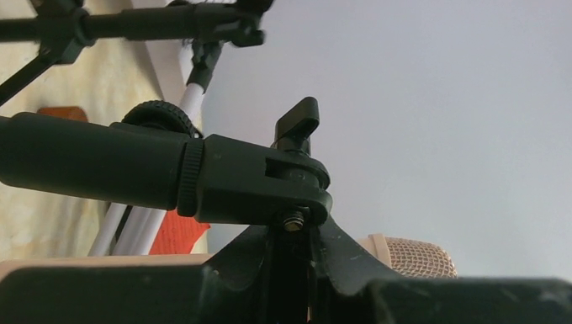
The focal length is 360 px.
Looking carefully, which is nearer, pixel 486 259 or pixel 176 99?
pixel 176 99

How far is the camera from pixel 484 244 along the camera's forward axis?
0.823 metres

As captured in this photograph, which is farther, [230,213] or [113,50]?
[113,50]

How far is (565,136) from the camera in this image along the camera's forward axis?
79.4 cm

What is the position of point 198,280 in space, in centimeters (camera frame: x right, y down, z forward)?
(-0.9, 1.2, 3.8)

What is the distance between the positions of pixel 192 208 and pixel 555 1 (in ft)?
3.257

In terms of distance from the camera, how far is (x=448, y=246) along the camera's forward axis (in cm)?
83.0

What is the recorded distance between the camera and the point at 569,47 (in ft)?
2.566

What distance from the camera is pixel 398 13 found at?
2.643 ft

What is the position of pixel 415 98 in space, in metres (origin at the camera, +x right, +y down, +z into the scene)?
(0.295, -0.144, 0.815)

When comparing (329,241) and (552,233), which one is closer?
(329,241)

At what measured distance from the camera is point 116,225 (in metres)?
0.337

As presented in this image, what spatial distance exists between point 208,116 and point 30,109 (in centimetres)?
55.6

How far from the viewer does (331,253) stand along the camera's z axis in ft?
0.288

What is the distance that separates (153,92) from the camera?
1.783 feet

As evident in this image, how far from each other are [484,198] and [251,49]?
0.634m

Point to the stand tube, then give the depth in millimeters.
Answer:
(92, 163), 101 millimeters

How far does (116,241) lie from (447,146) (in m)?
0.717
